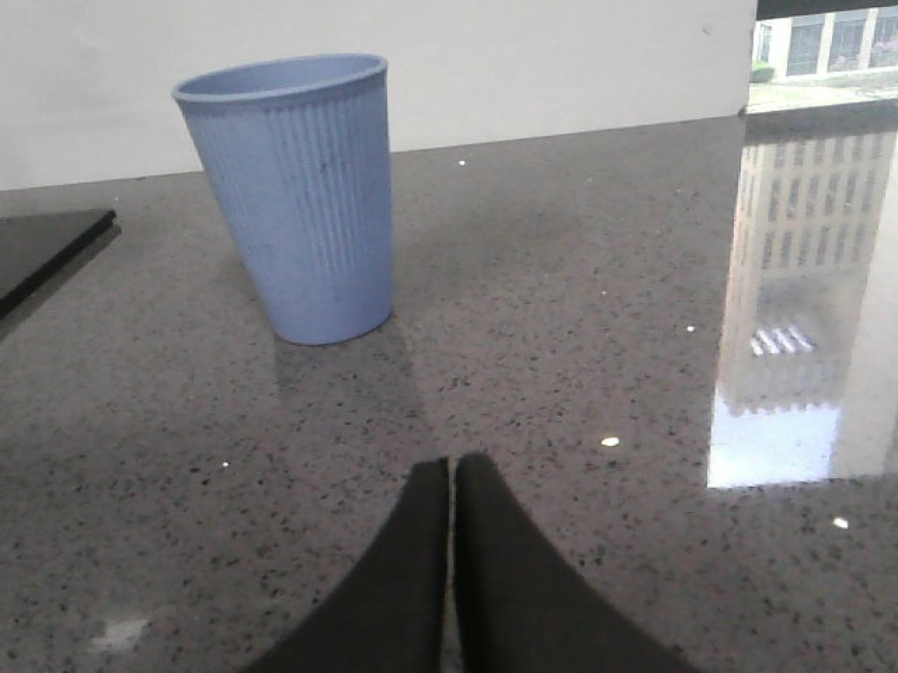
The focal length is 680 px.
the light blue ribbed cup at (291, 140) long side ... 121 millimetres
the light blue ribbed cup at (291, 140) - width ... 66 millimetres
